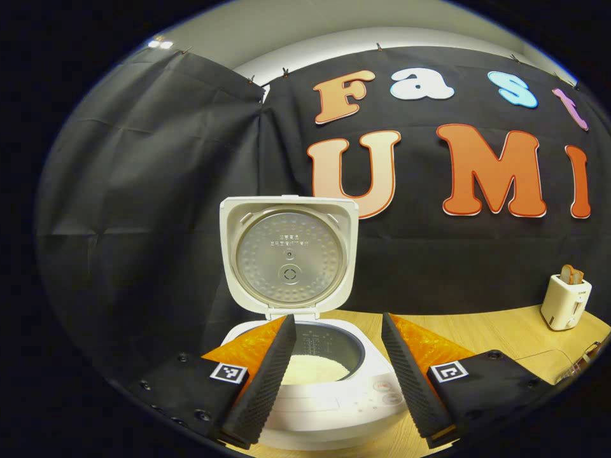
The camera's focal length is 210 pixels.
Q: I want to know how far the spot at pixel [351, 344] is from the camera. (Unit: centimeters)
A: Somewhere near 27.8 cm.
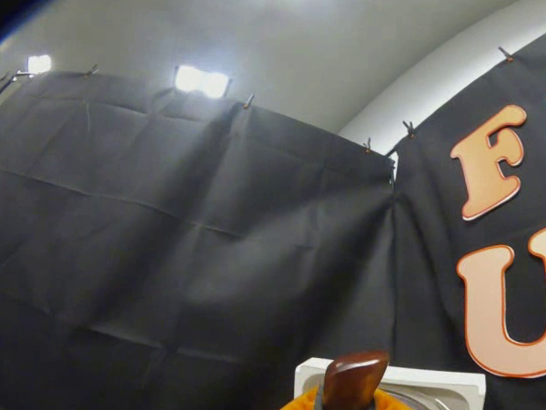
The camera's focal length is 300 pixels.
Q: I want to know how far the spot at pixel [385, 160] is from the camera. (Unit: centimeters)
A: Somewhere near 140.4 cm.
